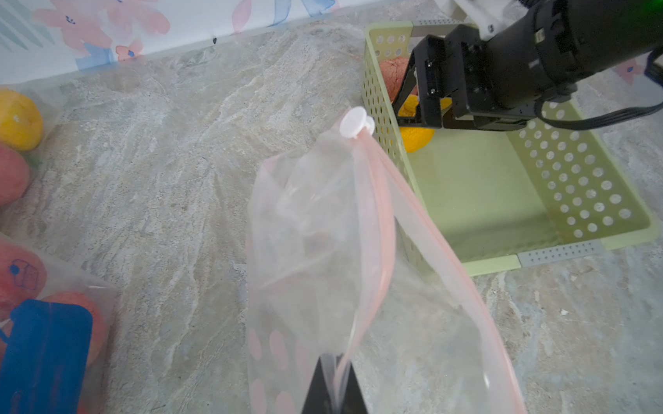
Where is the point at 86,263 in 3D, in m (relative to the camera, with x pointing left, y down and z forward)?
(0.248, 0.054, 0.268)

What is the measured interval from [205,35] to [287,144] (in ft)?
0.844

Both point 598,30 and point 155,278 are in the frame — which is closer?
point 598,30

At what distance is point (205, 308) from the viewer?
0.257 meters

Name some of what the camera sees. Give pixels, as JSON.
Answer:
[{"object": "white slider", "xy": [356, 122]}, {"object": "clear zip-top bag", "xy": [310, 229]}]

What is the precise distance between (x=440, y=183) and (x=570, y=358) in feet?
0.700

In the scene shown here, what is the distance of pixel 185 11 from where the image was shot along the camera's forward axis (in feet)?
1.333

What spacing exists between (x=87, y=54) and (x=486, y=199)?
58.6cm

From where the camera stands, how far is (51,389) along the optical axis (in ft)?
0.600

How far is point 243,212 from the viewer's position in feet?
0.989

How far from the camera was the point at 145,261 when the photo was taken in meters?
0.273

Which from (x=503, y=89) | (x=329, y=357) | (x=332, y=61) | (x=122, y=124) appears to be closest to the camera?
(x=329, y=357)

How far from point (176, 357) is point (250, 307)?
0.075 m

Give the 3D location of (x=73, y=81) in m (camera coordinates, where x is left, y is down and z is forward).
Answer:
(0.354, -0.162, 0.372)

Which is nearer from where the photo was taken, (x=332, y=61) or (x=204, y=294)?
(x=204, y=294)

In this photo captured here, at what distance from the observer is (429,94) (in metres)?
0.222

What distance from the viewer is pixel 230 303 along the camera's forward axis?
26.0 centimetres

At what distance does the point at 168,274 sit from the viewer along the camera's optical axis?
268mm
